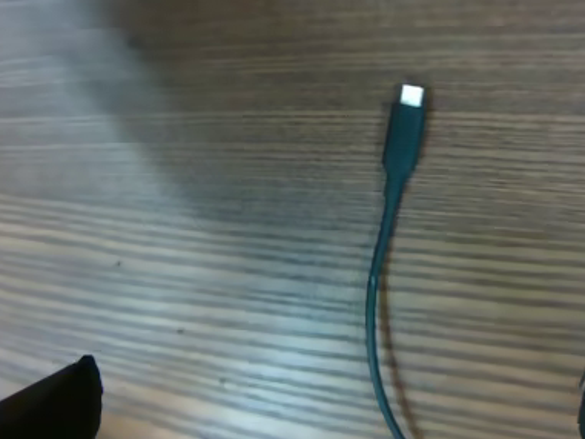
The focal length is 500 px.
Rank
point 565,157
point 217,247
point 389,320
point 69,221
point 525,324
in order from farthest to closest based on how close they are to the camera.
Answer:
point 69,221, point 217,247, point 389,320, point 525,324, point 565,157

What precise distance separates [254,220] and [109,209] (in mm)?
74

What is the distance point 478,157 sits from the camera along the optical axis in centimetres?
16.7

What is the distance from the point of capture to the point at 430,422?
20.4cm

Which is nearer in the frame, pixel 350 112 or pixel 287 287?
pixel 350 112

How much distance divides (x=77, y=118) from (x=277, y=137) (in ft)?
0.318

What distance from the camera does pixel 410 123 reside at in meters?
0.170

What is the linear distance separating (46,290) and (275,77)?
17.0 cm

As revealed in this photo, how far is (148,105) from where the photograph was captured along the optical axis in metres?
0.214

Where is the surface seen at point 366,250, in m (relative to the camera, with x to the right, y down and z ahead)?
(0.029, 0.012, 0.194)

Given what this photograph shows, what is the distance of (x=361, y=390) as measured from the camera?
21.3 centimetres

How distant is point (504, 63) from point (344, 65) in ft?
0.180

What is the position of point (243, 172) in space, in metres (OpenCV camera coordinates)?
(-0.019, -0.019, 0.205)

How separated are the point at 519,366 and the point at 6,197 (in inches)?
9.83

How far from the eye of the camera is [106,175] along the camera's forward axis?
0.233 metres

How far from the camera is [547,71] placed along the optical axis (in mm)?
152

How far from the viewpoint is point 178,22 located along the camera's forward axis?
0.649 ft

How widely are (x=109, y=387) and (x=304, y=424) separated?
0.109 m

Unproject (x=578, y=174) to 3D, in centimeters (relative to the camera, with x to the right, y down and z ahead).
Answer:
(9.5, -1.5, 15.6)

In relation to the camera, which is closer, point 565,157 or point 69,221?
point 565,157

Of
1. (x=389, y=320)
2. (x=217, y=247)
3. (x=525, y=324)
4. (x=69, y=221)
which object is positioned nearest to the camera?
(x=525, y=324)

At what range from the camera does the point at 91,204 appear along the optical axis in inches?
9.50
